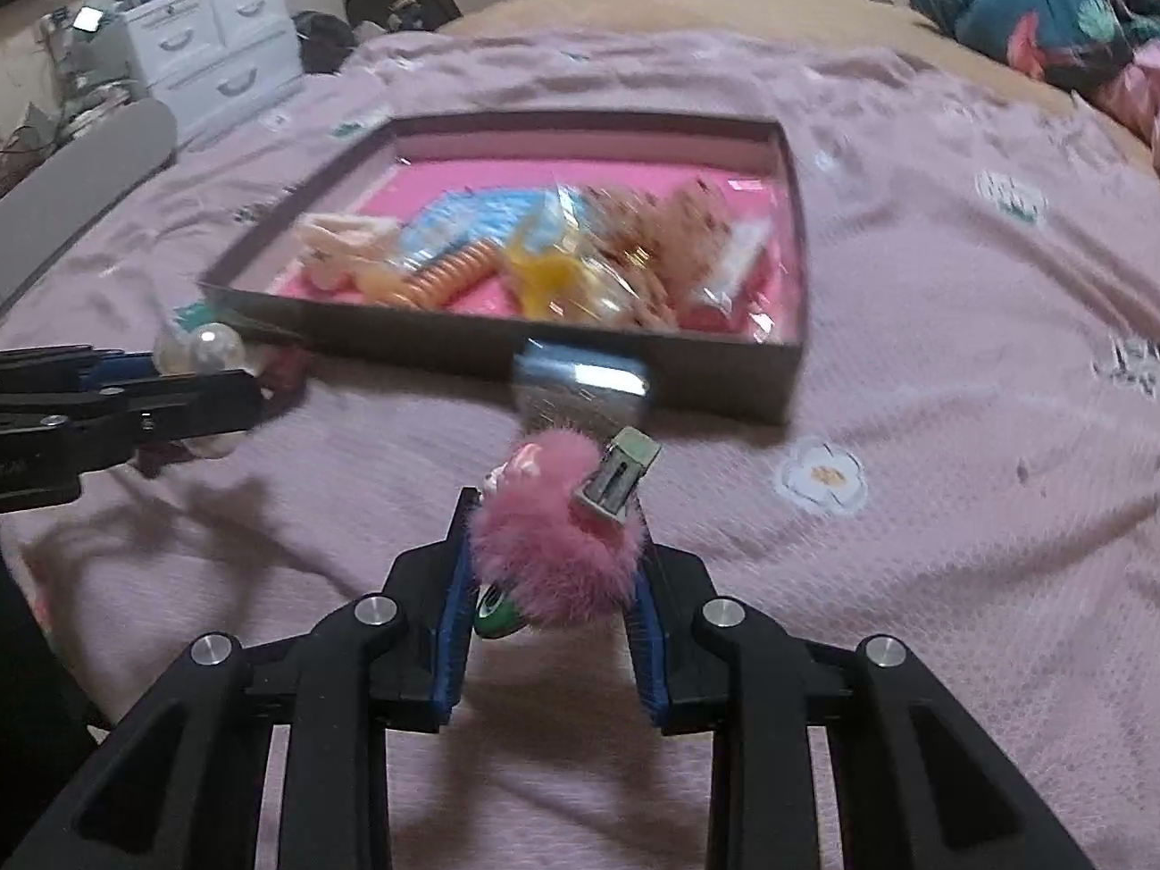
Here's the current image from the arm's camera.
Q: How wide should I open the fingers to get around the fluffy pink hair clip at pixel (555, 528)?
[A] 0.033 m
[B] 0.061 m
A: A
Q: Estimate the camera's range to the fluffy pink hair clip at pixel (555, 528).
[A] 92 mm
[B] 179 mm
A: A
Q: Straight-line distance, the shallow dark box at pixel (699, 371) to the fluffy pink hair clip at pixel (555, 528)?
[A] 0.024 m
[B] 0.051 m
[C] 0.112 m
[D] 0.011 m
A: C
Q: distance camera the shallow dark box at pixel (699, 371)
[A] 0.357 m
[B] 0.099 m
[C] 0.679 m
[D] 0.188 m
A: D
